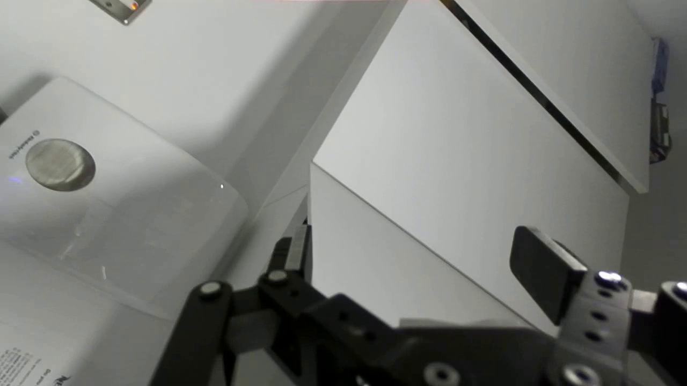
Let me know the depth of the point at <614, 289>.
About 107 mm.

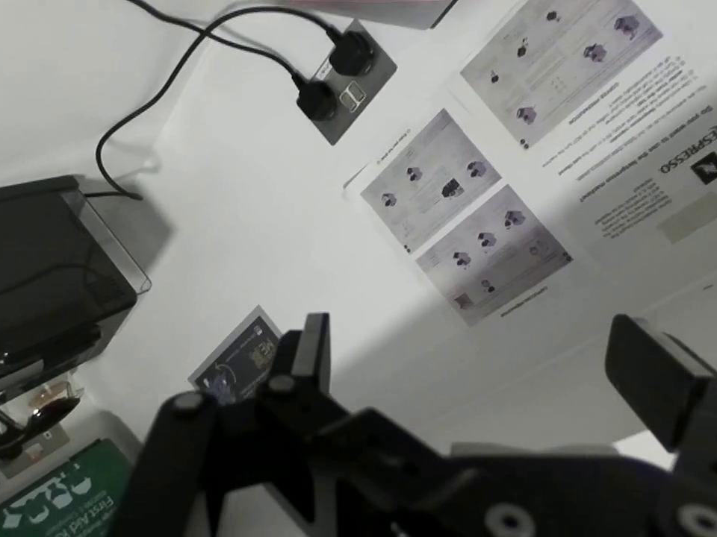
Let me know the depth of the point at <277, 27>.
About 696 mm.

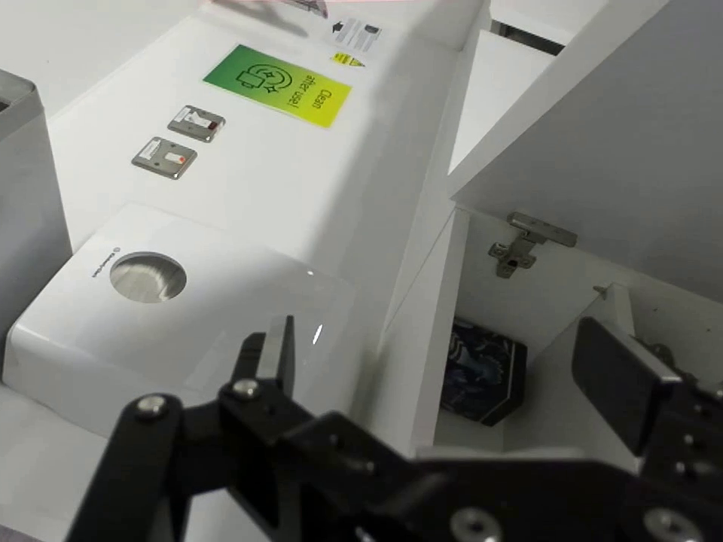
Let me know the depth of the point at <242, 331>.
About 558 mm.

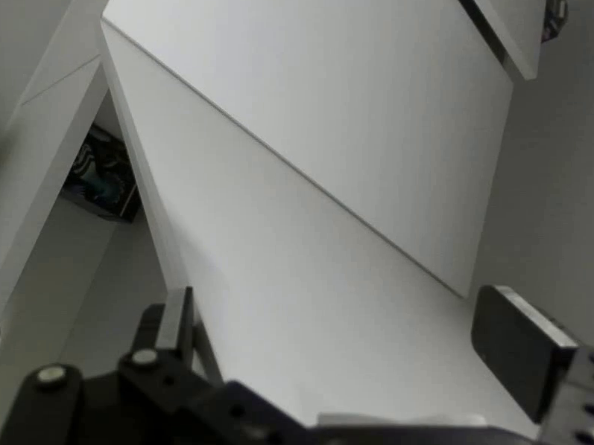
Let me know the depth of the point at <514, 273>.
About 959 mm.

